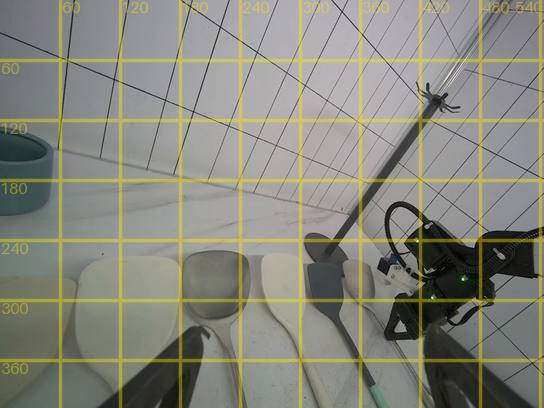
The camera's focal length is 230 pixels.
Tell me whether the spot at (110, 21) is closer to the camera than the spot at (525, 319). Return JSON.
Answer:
{"estimate": true}
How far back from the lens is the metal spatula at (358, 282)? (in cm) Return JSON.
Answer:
{"estimate_cm": 52.8}
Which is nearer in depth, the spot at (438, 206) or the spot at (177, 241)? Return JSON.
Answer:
{"estimate": "spot at (177, 241)"}
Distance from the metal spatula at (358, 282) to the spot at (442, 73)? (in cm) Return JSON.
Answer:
{"estimate_cm": 71.9}
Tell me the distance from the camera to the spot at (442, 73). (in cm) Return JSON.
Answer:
{"estimate_cm": 70.3}
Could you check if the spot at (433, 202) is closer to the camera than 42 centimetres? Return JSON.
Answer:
{"estimate": false}
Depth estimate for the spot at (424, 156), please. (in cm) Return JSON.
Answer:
{"estimate_cm": 72.4}
